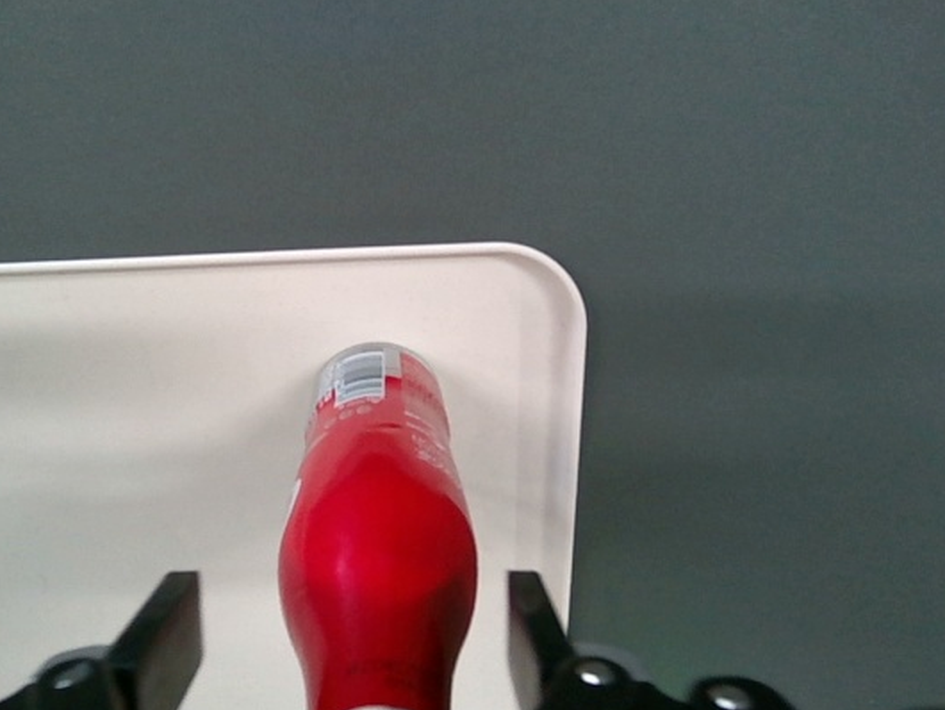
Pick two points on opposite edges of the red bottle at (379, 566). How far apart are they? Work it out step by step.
Physical span ≈ 4.2 cm
Opposite edges: (280, 566), (475, 566)
Span in pixels = 475 − 280 = 195 px
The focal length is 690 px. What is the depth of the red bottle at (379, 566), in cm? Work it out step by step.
Depth = focal length × physical span / span in pixels = 690 × 4.2 / 195 = 14.9 cm
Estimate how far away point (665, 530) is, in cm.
30.5
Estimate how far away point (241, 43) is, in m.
0.232
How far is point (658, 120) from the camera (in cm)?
24.7
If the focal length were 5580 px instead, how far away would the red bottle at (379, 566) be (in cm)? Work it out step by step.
Depth = focal length × physical span / span in pixels = 5580 × 4.2 / 195 = 120.2 cm
